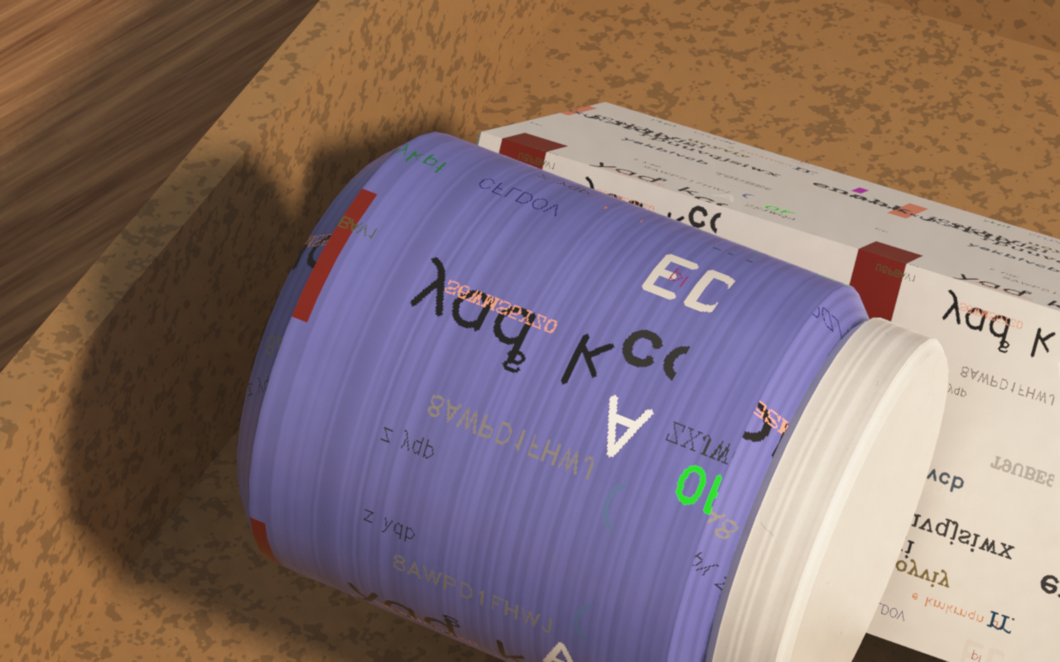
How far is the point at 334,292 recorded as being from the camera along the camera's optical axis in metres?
0.576

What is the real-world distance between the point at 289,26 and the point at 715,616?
32.4 cm

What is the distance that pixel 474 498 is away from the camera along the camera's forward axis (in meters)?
0.568

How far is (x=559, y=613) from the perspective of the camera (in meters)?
0.570

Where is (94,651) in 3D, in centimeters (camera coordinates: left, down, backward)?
(9.3, 6.8, -68.7)

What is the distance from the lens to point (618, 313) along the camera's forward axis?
22.38 inches

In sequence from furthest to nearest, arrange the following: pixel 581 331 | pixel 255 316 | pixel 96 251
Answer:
pixel 96 251, pixel 255 316, pixel 581 331

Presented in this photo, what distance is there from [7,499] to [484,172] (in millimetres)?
123

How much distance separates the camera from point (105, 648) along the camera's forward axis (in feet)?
2.256

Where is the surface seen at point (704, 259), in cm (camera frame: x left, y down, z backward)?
(-3.1, -1.3, -58.1)

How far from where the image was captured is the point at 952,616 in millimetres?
632

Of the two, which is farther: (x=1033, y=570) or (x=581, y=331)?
(x=1033, y=570)

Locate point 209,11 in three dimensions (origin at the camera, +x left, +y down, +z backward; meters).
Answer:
(0.084, -0.084, -0.848)

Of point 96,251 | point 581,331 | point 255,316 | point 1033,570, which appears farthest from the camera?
point 96,251

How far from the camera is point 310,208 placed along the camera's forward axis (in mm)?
733

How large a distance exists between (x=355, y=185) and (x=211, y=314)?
0.120 metres

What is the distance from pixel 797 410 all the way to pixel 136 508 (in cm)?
19.1

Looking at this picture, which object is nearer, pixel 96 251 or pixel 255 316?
pixel 255 316

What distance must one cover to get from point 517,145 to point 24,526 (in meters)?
0.126

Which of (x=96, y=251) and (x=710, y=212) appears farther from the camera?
(x=96, y=251)

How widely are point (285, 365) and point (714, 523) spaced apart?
0.083 m

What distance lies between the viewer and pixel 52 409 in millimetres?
648

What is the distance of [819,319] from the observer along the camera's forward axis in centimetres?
57.2
